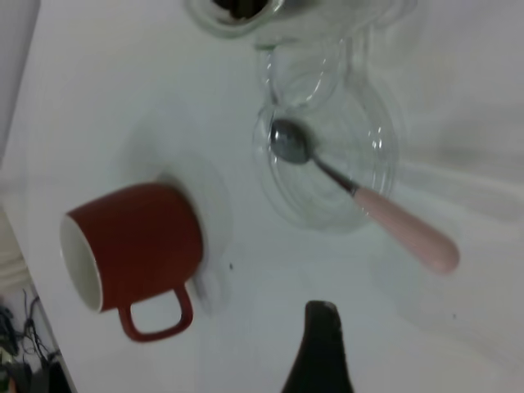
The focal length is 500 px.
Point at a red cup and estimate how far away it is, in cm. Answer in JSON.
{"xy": [132, 243], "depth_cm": 35.8}
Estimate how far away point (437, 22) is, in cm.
20.6
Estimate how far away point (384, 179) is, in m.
0.247
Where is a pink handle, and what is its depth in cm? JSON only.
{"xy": [435, 250], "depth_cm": 17.9}
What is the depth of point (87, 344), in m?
0.751
